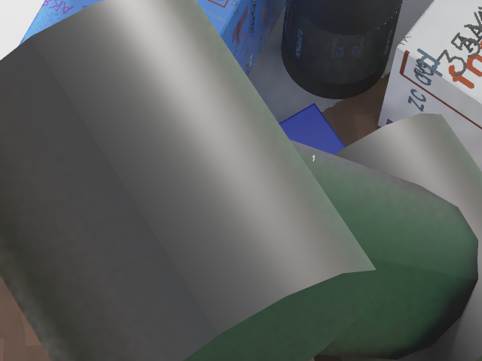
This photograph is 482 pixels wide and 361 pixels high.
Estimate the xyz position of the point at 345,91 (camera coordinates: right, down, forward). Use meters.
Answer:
(0.041, -0.035, 0.788)

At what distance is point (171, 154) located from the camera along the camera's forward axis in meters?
0.40

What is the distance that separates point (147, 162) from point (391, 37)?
0.39 meters

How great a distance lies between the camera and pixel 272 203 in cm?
39.6

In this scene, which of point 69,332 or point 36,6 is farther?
point 36,6

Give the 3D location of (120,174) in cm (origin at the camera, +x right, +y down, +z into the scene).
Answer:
(-2.4, -0.1, 39.3)

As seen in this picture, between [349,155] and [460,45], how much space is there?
0.15m

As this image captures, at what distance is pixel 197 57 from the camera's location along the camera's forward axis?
16.13 inches

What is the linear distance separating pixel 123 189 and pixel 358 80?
39.8 cm

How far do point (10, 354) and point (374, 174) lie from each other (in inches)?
10.58

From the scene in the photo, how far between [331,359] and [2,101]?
26.5 centimetres

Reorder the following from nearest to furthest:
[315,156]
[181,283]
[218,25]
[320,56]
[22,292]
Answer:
[181,283], [22,292], [315,156], [218,25], [320,56]

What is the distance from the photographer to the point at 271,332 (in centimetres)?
40.2

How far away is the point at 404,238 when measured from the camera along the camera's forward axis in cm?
50.6

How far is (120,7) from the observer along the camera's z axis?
1.340 ft

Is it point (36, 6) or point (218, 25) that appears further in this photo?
point (36, 6)

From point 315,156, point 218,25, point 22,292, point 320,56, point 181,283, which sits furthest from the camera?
point 320,56

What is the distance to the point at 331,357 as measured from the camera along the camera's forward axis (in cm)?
64.4

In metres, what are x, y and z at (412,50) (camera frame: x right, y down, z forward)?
(0.062, -0.047, 0.722)

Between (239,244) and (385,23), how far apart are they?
0.37 m

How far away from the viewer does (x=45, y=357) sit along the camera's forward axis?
0.75m

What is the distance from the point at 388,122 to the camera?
2.564 ft
